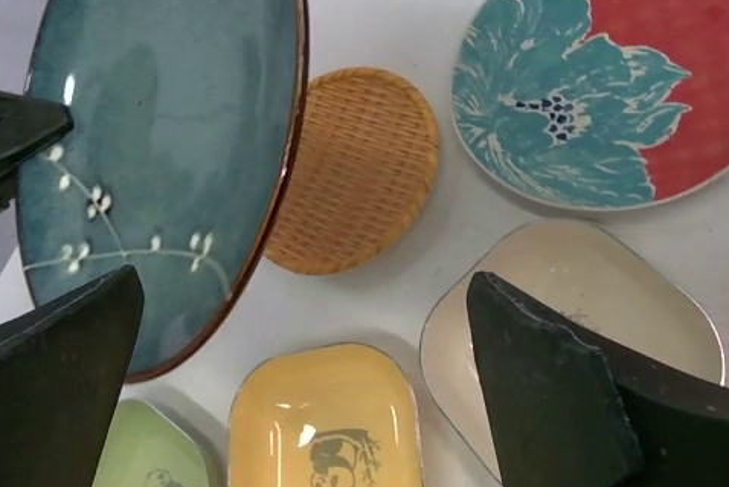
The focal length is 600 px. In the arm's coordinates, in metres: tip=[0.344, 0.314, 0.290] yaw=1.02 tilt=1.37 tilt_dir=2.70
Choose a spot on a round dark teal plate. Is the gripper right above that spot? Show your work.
Round dark teal plate: at (173, 35)
Going straight down, the gripper lands at: (541, 418)
Error right in the image ≈ -0.068 m
Error up in the image ≈ 0.118 m
Image right, in the arm's axes = (cos(yaw), sin(yaw)) = (cos(1.02), sin(1.02)) = (0.523, 0.852)
Image up, in the arm's axes = (-sin(yaw), cos(yaw)) = (-0.852, 0.523)
Move = error right * image right + error up * image up = -0.068 * (0.523, 0.852) + 0.118 * (-0.852, 0.523) = (-0.136, 0.004) m
Target = tip + move = (0.344, 0.314) + (-0.136, 0.004) = (0.208, 0.318) m
Distance to move = sqrt((-0.136)^2 + 0.004^2) = 0.136 m
Lined up (within 0.02 m)? 0.136 >= 0.02, so no
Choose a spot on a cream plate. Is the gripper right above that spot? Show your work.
Cream plate: at (569, 264)
Going straight down, the gripper lands at: (541, 418)
Error right in the image ≈ 0.032 m
Error up in the image ≈ 0.090 m
Image right, in the arm's axes = (cos(yaw), sin(yaw)) = (cos(1.02), sin(1.02)) = (0.523, 0.852)
Image up, in the arm's axes = (-sin(yaw), cos(yaw)) = (-0.852, 0.523)
Move = error right * image right + error up * image up = 0.032 * (0.523, 0.852) + 0.090 * (-0.852, 0.523) = (-0.060, 0.074) m
Target = tip + move = (0.344, 0.314) + (-0.060, 0.074) = (0.284, 0.388) m
Distance to move = sqrt((-0.060)^2 + 0.074^2) = 0.095 m
Lined up (within 0.02 m)? 0.095 >= 0.02, so no
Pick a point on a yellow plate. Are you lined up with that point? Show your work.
Yellow plate: at (325, 470)
Going straight down, the gripper lands at: (541, 418)
Error right in the image ≈ -0.149 m
Error up in the image ≈ -0.026 m
Image right, in the arm's axes = (cos(yaw), sin(yaw)) = (cos(1.02), sin(1.02)) = (0.523, 0.852)
Image up, in the arm's axes = (-sin(yaw), cos(yaw)) = (-0.852, 0.523)
Move = error right * image right + error up * image up = -0.149 * (0.523, 0.852) + (-0.026) * (-0.852, 0.523) = (-0.056, -0.141) m
Target = tip + move = (0.344, 0.314) + (-0.056, -0.141) = (0.288, 0.173) m
Distance to move = sqrt((-0.056)^2 + (-0.141)^2) = 0.152 m
Lined up (within 0.02 m)? 0.152 >= 0.02, so no
